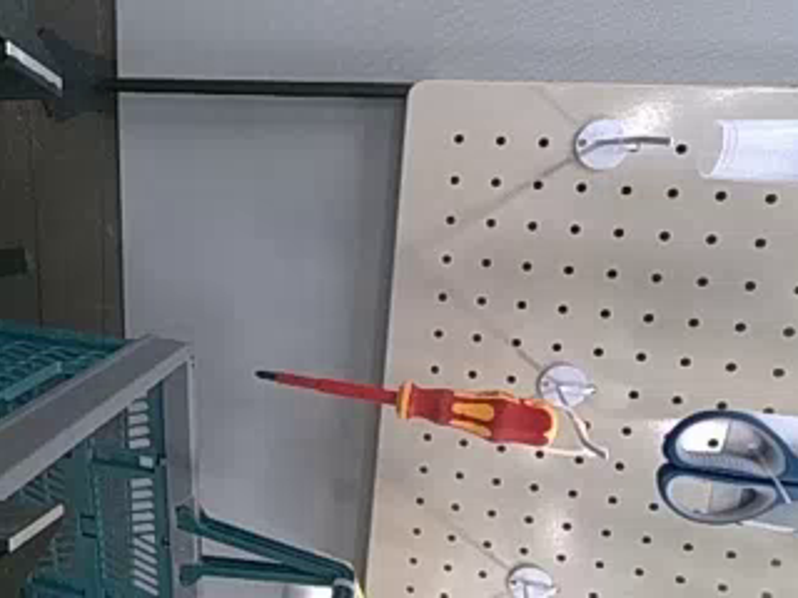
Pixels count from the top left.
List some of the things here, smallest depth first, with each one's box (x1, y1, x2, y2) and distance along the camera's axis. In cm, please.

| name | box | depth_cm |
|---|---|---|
| red screwdriver | [257, 371, 559, 446] | 33.5 |
| white plastic holder | [574, 120, 673, 169] | 36.2 |

